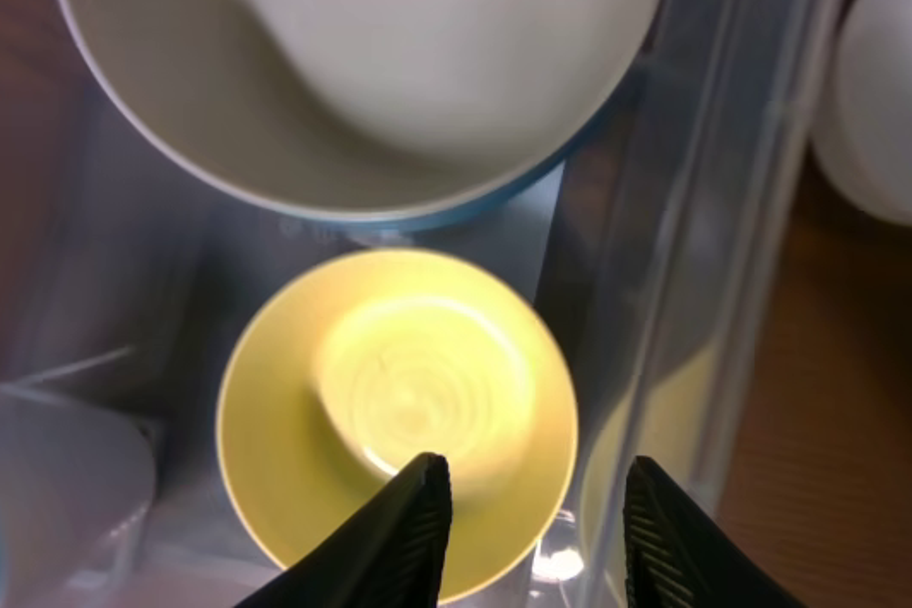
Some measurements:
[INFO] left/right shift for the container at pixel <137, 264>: 17.5 centimetres to the left
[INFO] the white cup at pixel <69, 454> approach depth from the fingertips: 11.3 centimetres
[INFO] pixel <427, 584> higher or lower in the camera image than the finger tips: Lower
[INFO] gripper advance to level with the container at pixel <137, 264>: 15.5 centimetres
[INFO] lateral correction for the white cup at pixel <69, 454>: Left
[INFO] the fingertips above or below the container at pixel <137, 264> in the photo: Below
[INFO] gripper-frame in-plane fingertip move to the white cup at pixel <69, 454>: 19.8 centimetres to the left, 8.8 centimetres down
